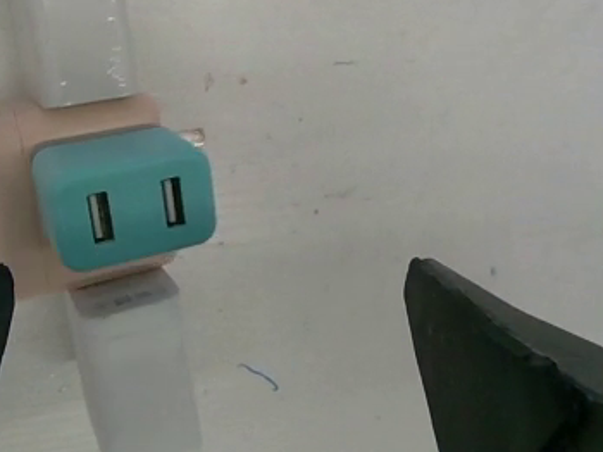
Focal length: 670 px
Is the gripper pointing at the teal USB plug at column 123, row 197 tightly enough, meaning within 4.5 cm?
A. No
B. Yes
B
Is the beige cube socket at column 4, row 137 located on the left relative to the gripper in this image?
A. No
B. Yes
B
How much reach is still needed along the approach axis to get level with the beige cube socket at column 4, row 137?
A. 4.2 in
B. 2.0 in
B
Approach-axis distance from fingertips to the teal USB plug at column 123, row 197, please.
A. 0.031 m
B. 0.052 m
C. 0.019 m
C
